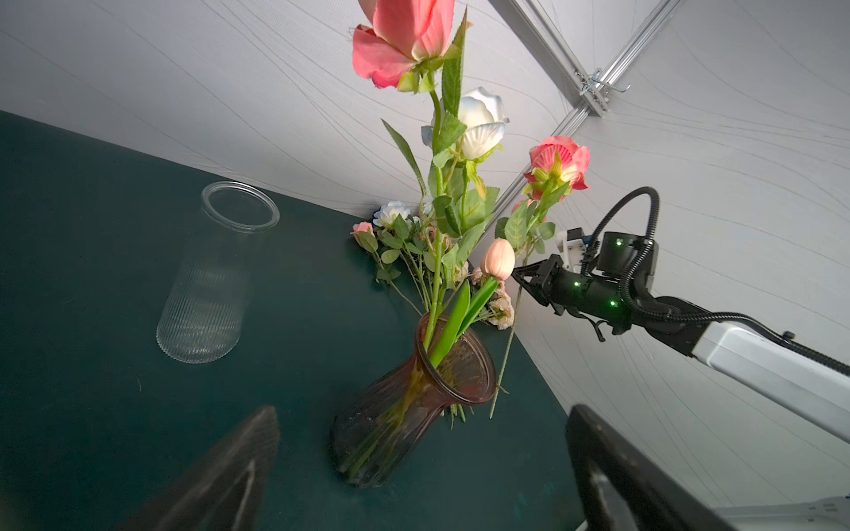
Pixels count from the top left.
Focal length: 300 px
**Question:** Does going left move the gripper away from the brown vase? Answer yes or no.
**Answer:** No

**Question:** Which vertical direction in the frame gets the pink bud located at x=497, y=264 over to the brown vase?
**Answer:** Down

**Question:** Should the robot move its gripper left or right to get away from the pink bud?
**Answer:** Left

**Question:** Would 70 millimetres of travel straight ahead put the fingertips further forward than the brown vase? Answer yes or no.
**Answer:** No

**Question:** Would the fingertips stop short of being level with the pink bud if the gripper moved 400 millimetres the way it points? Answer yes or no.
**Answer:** No

